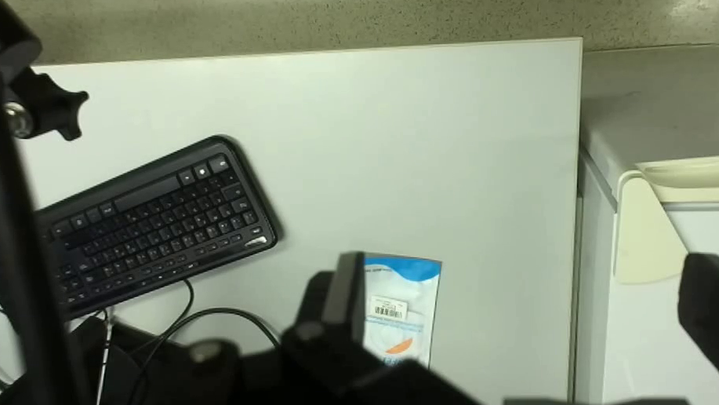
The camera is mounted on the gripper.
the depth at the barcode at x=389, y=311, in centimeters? 79.9 cm.
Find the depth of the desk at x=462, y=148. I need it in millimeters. 697 mm.
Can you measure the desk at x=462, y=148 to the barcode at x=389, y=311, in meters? 0.254 m.
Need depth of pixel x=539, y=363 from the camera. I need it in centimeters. 78.2 cm.
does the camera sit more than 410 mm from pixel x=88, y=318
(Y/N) Y.
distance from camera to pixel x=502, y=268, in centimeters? 74.3 cm.
